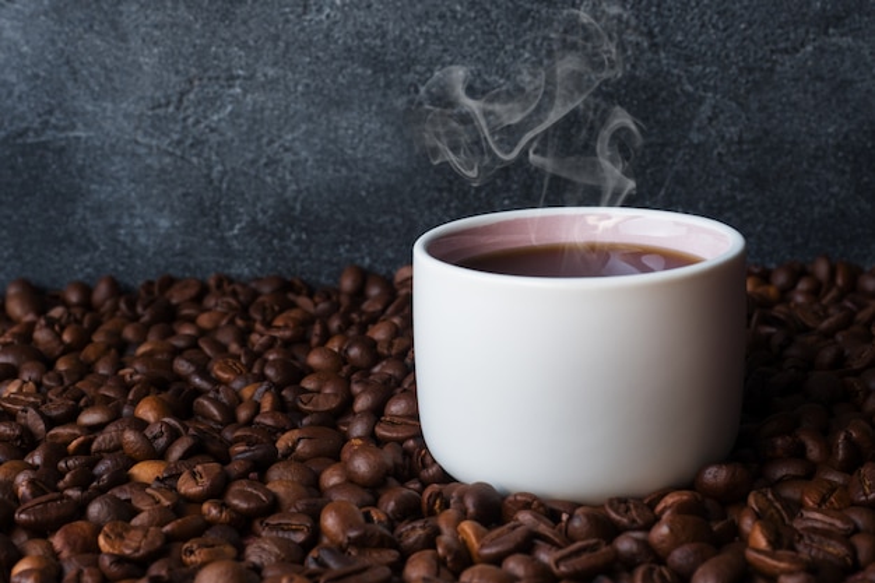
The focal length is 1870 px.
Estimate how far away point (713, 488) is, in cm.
37.1
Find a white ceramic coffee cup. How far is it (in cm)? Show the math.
Location: (579, 355)
Edges: (417, 361), (744, 350)
Span in pixels = √((744 − 417)² + (361 − 350)²) = 327 px
Real span ≈ 6.4 cm
Depth = focal length × real span / span in pixels = 1870 × 6.4 / 327 = 36.6 cm
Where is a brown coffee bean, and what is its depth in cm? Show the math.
Location: (583, 559)
Edges: (550, 566), (615, 552)
Span in pixels = √((615 − 550)² + (566 − 552)²) = 66 px
Real span ≈ 1.2 cm
Depth = focal length × real span / span in pixels = 1870 × 1.2 / 66 = 34.0 cm
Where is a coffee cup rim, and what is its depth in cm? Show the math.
Location: (622, 213)
Edges: (415, 243), (745, 243)
Span in pixels = 745 − 415 = 330 px
Real span ≈ 6.9 cm
Depth = focal length × real span / span in pixels = 1870 × 6.9 / 330 = 39.1 cm
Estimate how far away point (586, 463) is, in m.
0.37
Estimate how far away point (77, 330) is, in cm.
47.6
